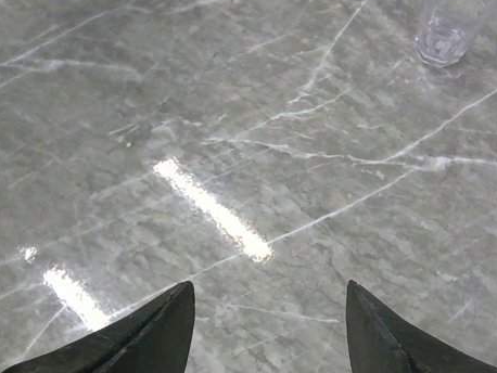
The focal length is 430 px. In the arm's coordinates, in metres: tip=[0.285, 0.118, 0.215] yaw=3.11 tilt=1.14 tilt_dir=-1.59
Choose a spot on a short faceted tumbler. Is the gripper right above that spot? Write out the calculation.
Short faceted tumbler: at (459, 9)
Going straight down, the gripper lands at: (285, 330)
Offset right in the image: about 0.171 m
Offset up in the image: about 0.312 m
Image right, in the arm's axes = (cos(yaw), sin(yaw)) = (cos(3.11), sin(3.11)) = (-1.000, 0.032)
Image up, in the arm's axes = (-sin(yaw), cos(yaw)) = (-0.032, -1.000)
Move = offset right * image right + offset up * image up = 0.171 * (-1.000, 0.032) + 0.312 * (-0.032, -1.000) = (-0.181, -0.307) m
New position = tip + move = (0.285, 0.118) + (-0.181, -0.307) = (0.104, -0.189) m
Distance to move = sqrt((-0.181)^2 + (-0.307)^2) = 0.356 m
Lined up (within 0.02 m)? 0.356 >= 0.02, so no
